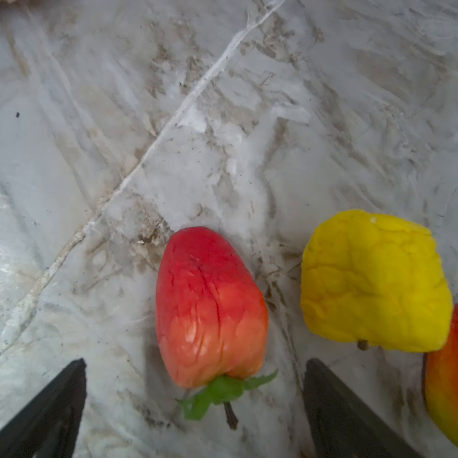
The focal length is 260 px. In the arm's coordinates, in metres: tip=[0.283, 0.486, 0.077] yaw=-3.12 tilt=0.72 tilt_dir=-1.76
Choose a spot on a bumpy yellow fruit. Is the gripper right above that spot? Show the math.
Bumpy yellow fruit: pixel (374, 281)
Spot straight below the gripper: (187, 364)
Error right in the picture ≈ 0.080 m
Error up in the picture ≈ 0.030 m
Picture right, in the arm's axes = (cos(yaw), sin(yaw)) = (cos(-3.12), sin(-3.12)) = (-1.000, -0.022)
Picture up, in the arm's axes = (-sin(yaw), cos(yaw)) = (0.022, -1.000)
Move = error right · picture right + error up · picture up = 0.080 · (-1.000, -0.022) + 0.030 · (0.022, -1.000) = (-0.079, -0.032) m
Target = tip + move = (0.283, 0.486) + (-0.079, -0.032) = (0.204, 0.454) m
Distance to move = √((-0.079)² + (-0.032)²) = 0.085 m
Lined up (within 0.02 m)? 0.085 ≥ 0.02, so no
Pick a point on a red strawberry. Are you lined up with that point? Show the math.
Red strawberry: pixel (207, 305)
Spot straight below the gripper: (187, 364)
Error right in the picture ≈ 0.008 m
Error up in the picture ≈ 0.022 m
Picture right, in the arm's axes = (cos(yaw), sin(yaw)) = (cos(-3.12), sin(-3.12)) = (-1.000, -0.022)
Picture up, in the arm's axes = (-sin(yaw), cos(yaw)) = (0.022, -1.000)
Move = error right · picture right + error up · picture up = 0.008 · (-1.000, -0.022) + 0.022 · (0.022, -1.000) = (-0.008, -0.022) m
Target = tip + move = (0.283, 0.486) + (-0.008, -0.022) = (0.275, 0.464) m
Distance to move = √((-0.008)² + (-0.022)²) = 0.023 m
Lined up (within 0.02 m)? 0.023 ≥ 0.02, so no
